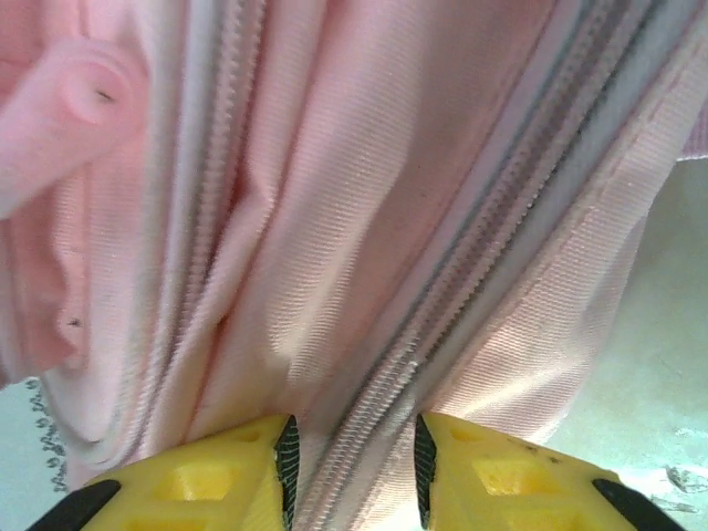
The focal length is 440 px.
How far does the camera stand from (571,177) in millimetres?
83

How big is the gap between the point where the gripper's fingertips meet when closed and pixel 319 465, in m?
0.01

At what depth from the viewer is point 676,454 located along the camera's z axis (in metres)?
0.11

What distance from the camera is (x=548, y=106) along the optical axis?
79 mm

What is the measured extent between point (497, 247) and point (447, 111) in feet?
0.09

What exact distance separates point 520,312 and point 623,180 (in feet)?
0.11

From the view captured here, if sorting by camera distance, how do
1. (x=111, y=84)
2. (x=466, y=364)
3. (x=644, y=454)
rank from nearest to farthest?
(x=111, y=84)
(x=466, y=364)
(x=644, y=454)

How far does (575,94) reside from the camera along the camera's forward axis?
0.08 meters

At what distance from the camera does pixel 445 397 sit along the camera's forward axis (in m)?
0.10

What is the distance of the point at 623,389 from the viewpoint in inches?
4.73

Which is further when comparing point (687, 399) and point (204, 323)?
point (687, 399)

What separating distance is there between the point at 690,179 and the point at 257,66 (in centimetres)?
10.0

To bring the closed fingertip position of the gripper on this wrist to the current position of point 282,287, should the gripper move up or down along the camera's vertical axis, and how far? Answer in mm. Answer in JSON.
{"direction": "up", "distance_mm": 32}

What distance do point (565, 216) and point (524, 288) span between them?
1.6 cm

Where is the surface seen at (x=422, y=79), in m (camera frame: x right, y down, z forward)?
(0.012, -0.033, 0.074)

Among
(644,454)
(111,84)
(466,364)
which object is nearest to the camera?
(111,84)

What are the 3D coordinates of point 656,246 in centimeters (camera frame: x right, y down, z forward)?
(7.5, -0.6, 10.7)

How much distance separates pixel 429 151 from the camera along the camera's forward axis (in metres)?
0.08

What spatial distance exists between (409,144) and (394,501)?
0.08m

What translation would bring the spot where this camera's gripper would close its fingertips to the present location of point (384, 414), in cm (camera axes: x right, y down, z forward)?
(0.6, -0.3, 0.4)

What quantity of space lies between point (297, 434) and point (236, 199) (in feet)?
0.16

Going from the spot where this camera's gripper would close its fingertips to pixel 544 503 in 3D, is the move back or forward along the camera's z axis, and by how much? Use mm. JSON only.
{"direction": "back", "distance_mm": 35}

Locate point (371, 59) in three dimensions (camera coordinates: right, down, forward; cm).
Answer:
(0.3, -3.3, 6.8)

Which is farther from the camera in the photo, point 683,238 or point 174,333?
point 683,238

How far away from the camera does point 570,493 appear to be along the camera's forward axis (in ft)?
0.20

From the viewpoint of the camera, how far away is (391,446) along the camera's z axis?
10.0 centimetres

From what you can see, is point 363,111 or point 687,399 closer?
point 363,111
